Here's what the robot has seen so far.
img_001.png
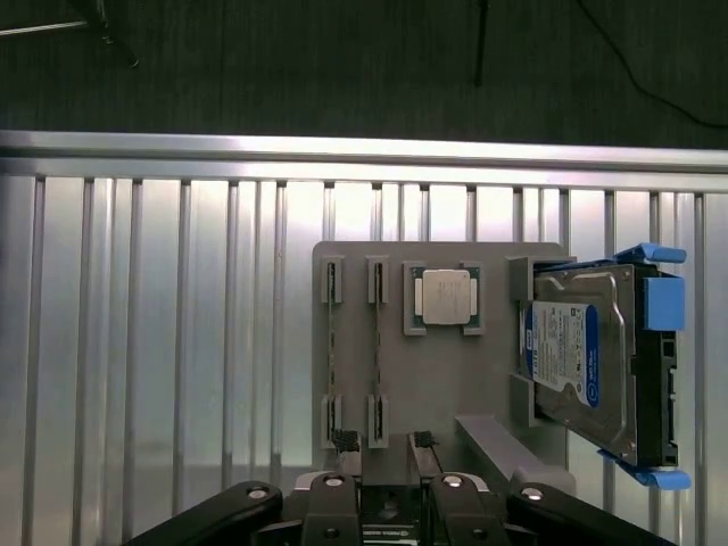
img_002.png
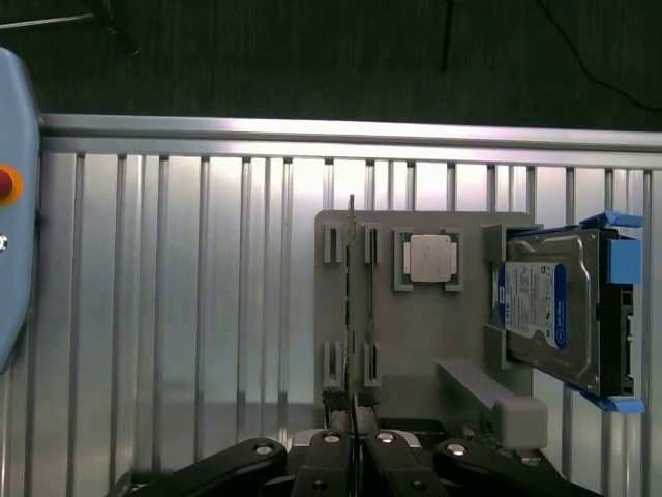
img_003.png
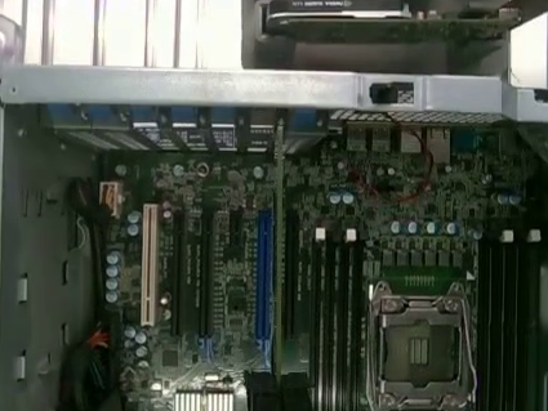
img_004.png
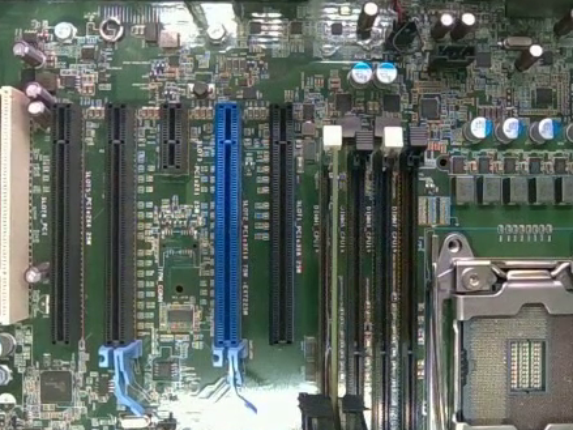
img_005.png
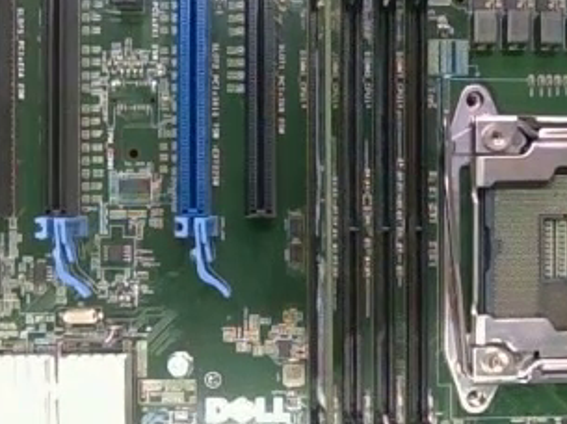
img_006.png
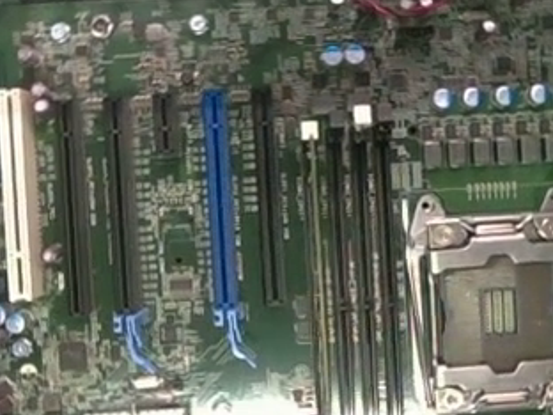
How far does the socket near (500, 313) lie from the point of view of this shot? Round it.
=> roughly 0.30 m
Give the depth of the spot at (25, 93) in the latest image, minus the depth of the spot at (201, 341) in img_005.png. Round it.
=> 0.06 m
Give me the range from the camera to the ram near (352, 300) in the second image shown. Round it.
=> roughly 0.38 m
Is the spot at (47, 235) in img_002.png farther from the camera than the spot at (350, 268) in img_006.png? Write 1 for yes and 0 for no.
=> 1
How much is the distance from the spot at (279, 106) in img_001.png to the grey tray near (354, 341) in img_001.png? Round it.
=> roughly 1.02 m
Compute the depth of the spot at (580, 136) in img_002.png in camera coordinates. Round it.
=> roughly 0.40 m
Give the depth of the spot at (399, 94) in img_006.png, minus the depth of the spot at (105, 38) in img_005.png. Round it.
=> 0.07 m
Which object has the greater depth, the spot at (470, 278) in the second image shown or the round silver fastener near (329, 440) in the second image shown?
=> the spot at (470, 278) in the second image shown
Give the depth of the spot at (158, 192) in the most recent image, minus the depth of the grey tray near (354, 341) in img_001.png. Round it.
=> -0.06 m
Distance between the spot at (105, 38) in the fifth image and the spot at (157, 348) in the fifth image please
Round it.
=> roughly 0.10 m
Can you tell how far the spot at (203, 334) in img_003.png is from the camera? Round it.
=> roughly 0.36 m
